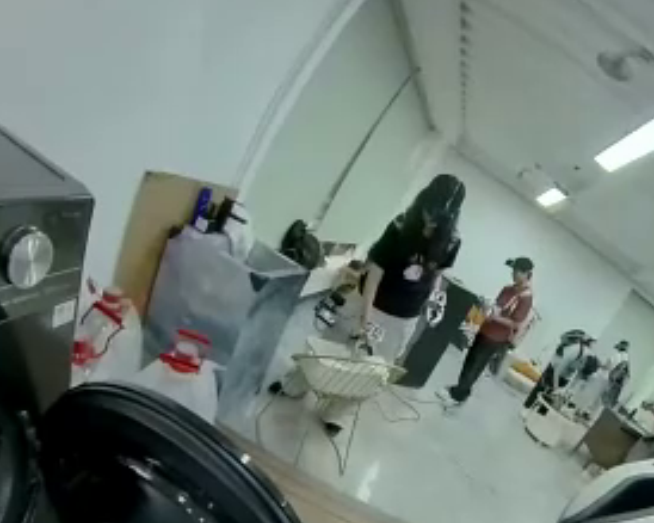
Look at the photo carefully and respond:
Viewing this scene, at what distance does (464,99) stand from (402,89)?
3.204 ft

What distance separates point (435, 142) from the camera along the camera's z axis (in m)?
4.850

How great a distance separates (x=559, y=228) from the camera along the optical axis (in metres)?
4.132

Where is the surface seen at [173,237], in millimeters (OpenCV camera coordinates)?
(-668, -122, 1717)

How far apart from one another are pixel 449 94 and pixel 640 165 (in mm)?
2228

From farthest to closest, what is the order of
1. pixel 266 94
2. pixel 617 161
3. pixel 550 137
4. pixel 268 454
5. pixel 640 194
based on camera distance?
1. pixel 550 137
2. pixel 640 194
3. pixel 617 161
4. pixel 266 94
5. pixel 268 454

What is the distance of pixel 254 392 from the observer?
2047 mm

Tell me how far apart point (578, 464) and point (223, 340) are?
3.779m

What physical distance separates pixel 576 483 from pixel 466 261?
3.030m

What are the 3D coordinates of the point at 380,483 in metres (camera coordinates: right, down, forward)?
(0.216, 1.178, 1.721)

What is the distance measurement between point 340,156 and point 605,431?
3957 mm

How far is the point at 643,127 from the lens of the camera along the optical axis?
5.418 feet

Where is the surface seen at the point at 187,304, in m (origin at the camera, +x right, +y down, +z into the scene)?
(-0.612, 0.162, 1.689)

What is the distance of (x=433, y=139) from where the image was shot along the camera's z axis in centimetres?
487.6

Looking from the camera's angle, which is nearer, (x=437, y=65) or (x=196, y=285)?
(x=196, y=285)

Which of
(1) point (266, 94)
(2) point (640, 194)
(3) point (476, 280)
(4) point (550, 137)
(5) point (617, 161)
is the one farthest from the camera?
(3) point (476, 280)

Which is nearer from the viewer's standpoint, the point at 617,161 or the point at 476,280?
the point at 617,161

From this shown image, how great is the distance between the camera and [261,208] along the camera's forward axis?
2842mm

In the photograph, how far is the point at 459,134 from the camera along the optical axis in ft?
15.733

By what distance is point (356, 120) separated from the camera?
3.286m

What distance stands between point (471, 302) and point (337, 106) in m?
1.852

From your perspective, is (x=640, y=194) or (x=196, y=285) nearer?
(x=196, y=285)

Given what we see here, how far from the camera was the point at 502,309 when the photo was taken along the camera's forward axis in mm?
3146
